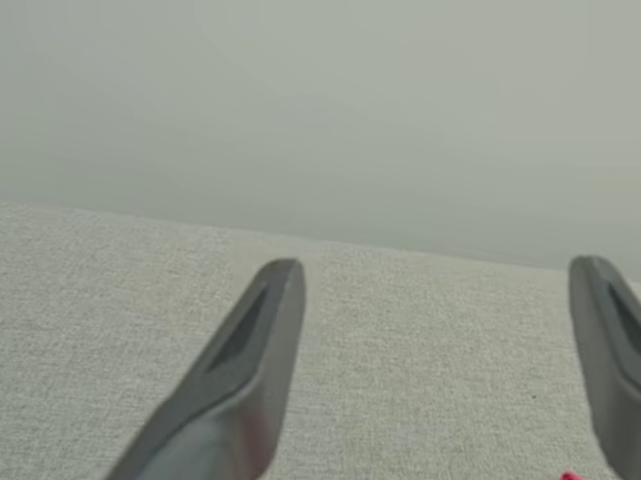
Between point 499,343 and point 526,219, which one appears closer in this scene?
point 499,343

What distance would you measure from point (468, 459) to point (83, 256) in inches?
10.24

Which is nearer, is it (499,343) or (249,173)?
(499,343)

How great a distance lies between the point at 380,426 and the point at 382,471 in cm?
2.7

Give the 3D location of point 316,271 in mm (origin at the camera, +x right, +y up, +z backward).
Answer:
(-2, -20, -451)

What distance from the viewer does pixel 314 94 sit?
686 millimetres

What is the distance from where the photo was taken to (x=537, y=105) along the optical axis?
66.7 centimetres

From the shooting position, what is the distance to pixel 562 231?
72.8cm

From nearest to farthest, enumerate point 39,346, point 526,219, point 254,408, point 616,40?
point 254,408 → point 39,346 → point 616,40 → point 526,219

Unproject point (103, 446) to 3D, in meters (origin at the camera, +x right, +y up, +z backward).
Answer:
(-0.089, -0.085, -0.293)

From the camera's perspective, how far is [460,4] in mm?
629

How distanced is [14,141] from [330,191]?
33.2 cm

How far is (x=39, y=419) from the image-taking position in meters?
0.303

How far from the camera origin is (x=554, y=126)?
2.214 feet

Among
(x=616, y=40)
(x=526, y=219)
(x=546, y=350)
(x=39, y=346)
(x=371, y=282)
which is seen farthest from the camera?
(x=526, y=219)

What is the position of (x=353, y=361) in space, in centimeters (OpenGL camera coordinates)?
(1.8, -6.4, -35.9)

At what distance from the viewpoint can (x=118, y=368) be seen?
0.337 m

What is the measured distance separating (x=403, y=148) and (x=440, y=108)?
2.26 inches

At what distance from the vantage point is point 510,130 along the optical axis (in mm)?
681

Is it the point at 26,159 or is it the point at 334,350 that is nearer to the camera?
the point at 334,350

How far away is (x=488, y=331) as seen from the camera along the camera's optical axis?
1.322 feet

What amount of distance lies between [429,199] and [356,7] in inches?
8.44

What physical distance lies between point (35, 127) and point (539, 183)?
0.530m
